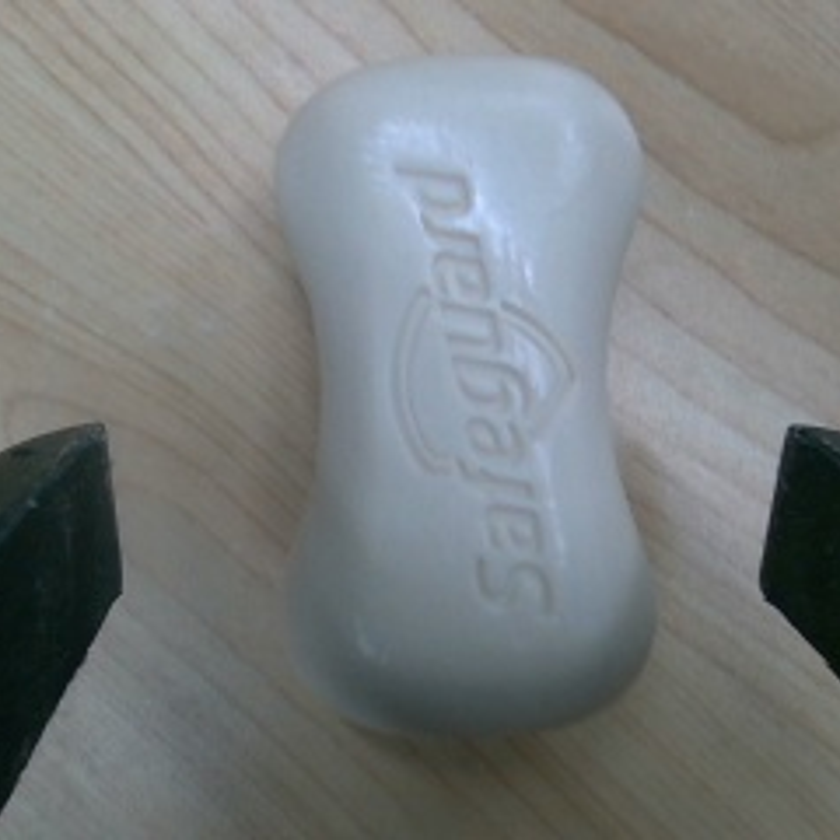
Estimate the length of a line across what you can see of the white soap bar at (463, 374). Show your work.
Real span ~ 8.7 cm
Edge pixels: (455, 56), (472, 732)
Apparent span = sqrt((472 - 455)**2 + (732 - 56)**2) = 676 px
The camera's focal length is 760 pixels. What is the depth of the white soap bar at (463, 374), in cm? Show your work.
Depth = focal length * real span / apparent span = 760 * 8.7 / 676 = 9.8 cm
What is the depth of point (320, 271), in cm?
10.0
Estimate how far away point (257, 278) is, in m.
0.13
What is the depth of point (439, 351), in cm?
9.4
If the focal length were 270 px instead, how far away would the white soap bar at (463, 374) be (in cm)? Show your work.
Depth = focal length * real span / apparent span = 270 * 8.7 / 676 = 3.5 cm
